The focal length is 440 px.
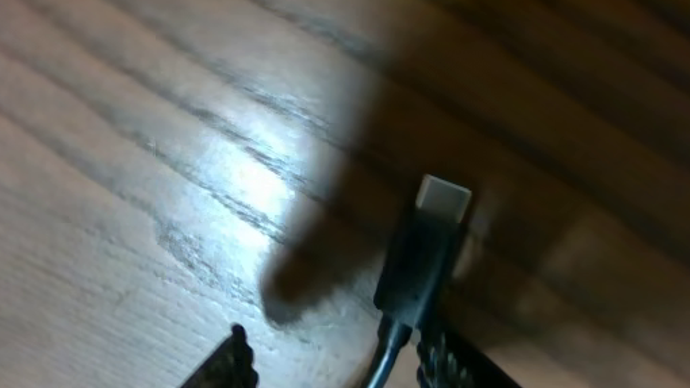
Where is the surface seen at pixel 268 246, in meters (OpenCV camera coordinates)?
(-0.016, 0.011, 0.092)

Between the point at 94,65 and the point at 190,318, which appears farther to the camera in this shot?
the point at 190,318

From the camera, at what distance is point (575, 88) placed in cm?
6.8

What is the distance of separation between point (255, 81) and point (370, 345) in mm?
63

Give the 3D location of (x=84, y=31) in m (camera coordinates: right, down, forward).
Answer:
(-0.047, -0.029, 0.077)

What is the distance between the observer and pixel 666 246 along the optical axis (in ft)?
0.253

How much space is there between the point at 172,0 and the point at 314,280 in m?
0.059

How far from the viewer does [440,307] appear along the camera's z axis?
9.1 cm

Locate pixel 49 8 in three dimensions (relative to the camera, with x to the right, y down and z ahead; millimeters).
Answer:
(-52, -33, 76)

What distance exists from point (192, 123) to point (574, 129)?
0.066 m

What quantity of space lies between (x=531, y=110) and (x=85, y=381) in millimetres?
140

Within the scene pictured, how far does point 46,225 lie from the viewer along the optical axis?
0.100 metres

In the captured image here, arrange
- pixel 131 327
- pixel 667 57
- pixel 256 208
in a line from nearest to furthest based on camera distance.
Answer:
1. pixel 667 57
2. pixel 256 208
3. pixel 131 327

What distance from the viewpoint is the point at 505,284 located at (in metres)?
0.086

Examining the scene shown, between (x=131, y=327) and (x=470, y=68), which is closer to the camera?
(x=470, y=68)

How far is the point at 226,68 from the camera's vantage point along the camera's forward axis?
0.075 meters

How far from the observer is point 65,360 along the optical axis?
4.88 inches

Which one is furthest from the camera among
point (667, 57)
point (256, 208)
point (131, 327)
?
point (131, 327)

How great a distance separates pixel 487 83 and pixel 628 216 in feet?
0.111

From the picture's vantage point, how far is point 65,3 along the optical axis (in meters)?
0.075

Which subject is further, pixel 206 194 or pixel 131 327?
pixel 131 327

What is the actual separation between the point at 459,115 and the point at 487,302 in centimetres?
3.9

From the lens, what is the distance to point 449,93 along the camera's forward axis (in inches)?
2.82
